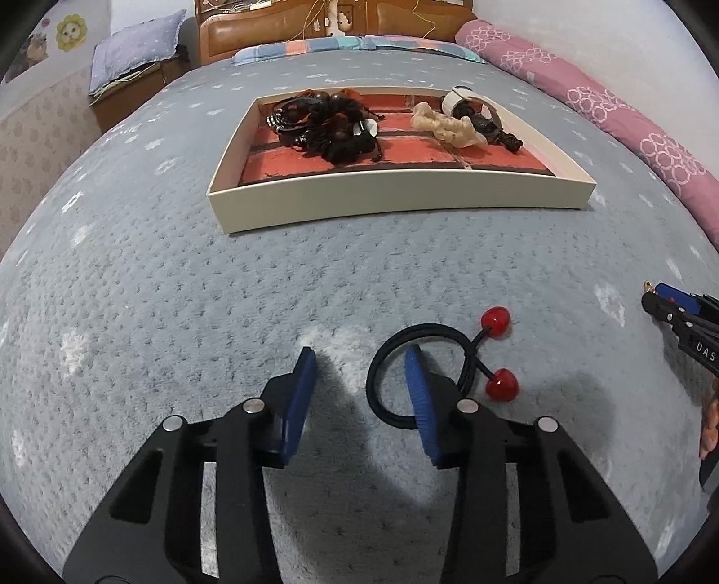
(1) Say the depth of the white tray @ 405,198. I need it in centimeters. Answer in a sentence.
Solution: In camera coordinates, the white tray @ 405,198 has a depth of 17.4 centimeters.
(2) What's the distance to the cream scrunchie @ 445,124 from the camera position (centimeters)? Answer in a sentence.
Solution: In this image, the depth of the cream scrunchie @ 445,124 is roughly 21.5 centimeters.
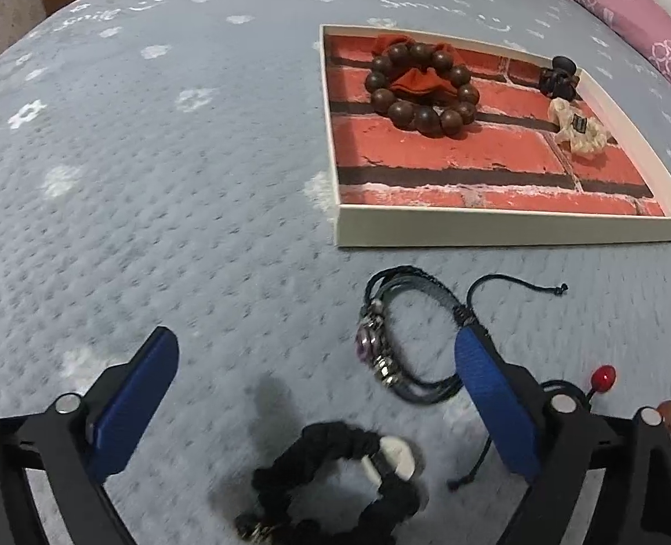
(3) Say the depth of the black scrunchie @ 333,495. I need it in centimeters. Answer in a sentence.
Solution: In camera coordinates, the black scrunchie @ 333,495 has a depth of 13.1 centimeters.
(4) What's the distance to pixel 573,442 from the camera position (centimeters)? Answer in a sentence.
Solution: In this image, the depth of pixel 573,442 is roughly 5.7 centimeters.
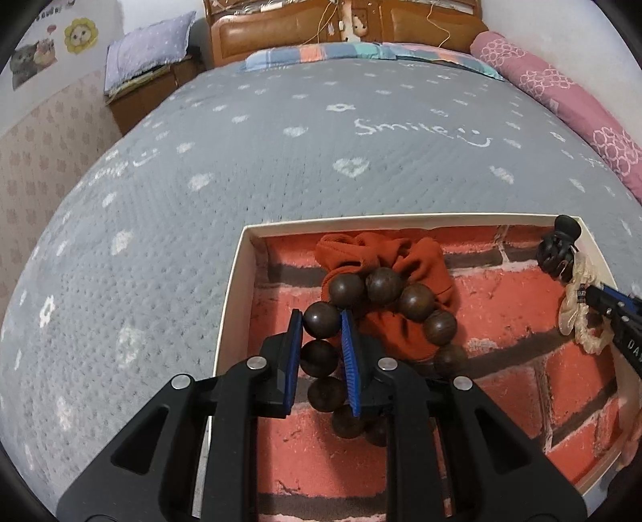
(5) Say the depth of the box @ 234,289. I need it in centimeters. Answer in a sentence.
Solution: In camera coordinates, the box @ 234,289 has a depth of 14.2 centimeters.
(6) What's the distance to the bedspread @ 281,160 from the camera position (centimeters)? Answer in a sentence.
Solution: In this image, the depth of the bedspread @ 281,160 is roughly 28.5 centimeters.
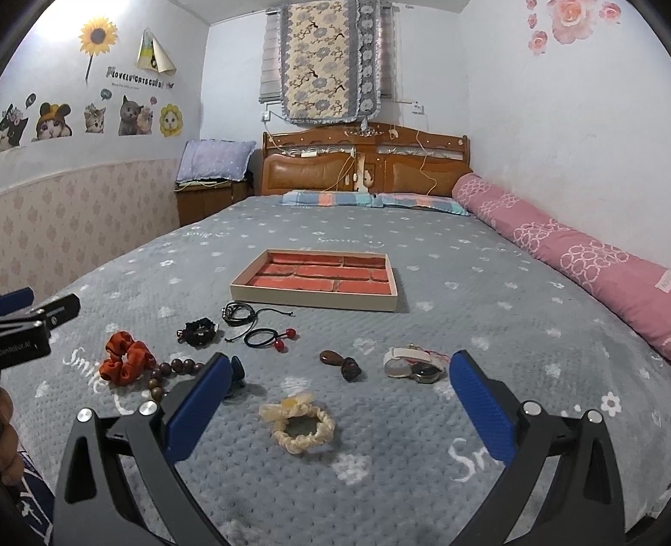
(7) Say the depth of the orange scrunchie @ 126,356. I need it in centimeters. Answer in a sentence.
Solution: In camera coordinates, the orange scrunchie @ 126,356 has a depth of 26.8 centimeters.
(8) What's the distance to the brown pendant @ 338,363 from the camera position (centimeters)? Answer in a sentence.
Solution: In this image, the depth of the brown pendant @ 338,363 is roughly 35.4 centimeters.
